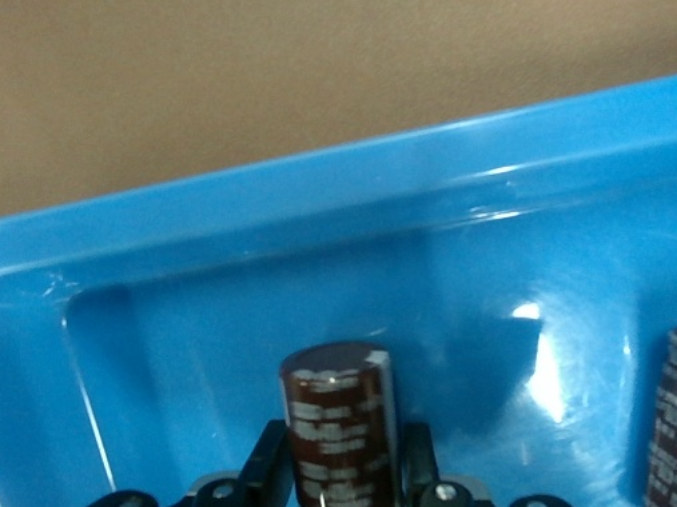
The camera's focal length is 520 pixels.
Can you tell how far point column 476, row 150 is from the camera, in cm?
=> 10.9 centimeters
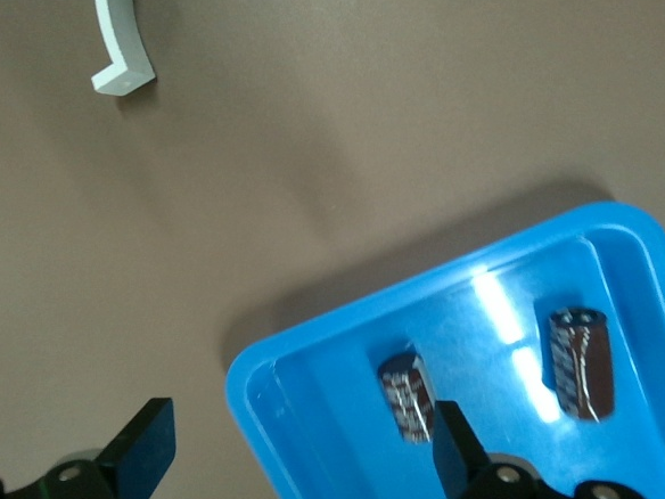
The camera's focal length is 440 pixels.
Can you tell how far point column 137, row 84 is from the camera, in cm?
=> 25.3 centimeters
